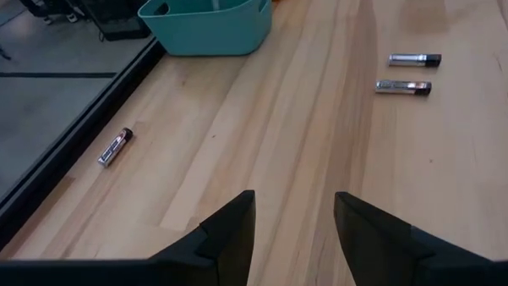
Which way should the camera pan to bring the Duracell battery at 428,60 to the middle of the frame: right or left? Answer: Right.
Which side, left or right, should the arm veer to avoid clipping the Duracell battery at 428,60? Answer: Left.
